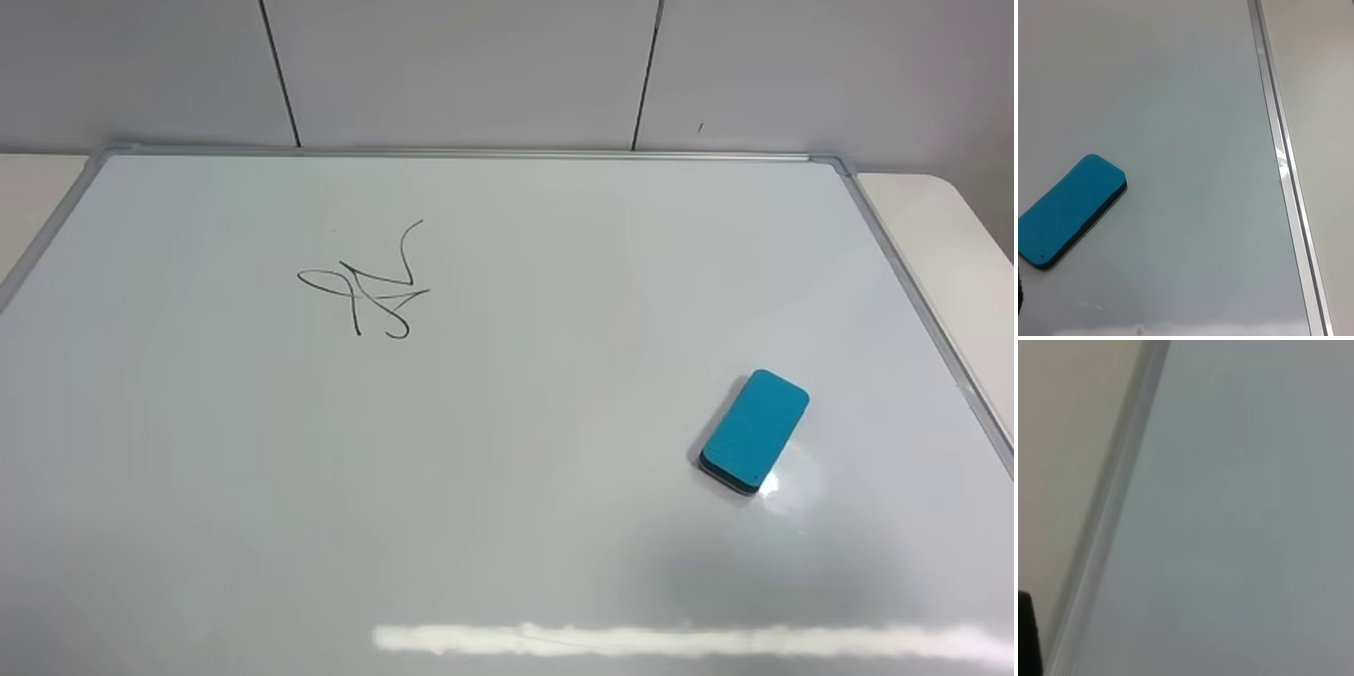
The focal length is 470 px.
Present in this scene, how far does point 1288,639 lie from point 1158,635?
0.10 meters

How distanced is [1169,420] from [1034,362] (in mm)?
152

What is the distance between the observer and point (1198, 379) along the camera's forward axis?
436 millimetres

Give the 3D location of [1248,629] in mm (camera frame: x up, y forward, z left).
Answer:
(-89, 352, -46)

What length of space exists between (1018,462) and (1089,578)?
12.9 cm

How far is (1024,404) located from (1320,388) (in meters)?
0.28

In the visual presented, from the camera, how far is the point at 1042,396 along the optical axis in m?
0.45

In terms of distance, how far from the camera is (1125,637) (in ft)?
1.19

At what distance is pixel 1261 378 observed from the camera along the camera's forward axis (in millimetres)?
427

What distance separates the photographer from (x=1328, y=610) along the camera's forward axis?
1.151 ft

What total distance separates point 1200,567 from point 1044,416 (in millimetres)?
205

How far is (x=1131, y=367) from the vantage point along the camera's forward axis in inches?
17.77

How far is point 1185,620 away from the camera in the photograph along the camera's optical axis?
361 mm

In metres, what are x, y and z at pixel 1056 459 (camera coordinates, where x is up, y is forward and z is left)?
(0.044, 0.426, 0.114)

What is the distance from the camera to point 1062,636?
36.8 centimetres

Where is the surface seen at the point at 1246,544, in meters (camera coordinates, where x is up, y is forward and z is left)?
(-0.029, 0.376, -0.048)

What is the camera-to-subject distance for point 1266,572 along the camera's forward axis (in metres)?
0.37
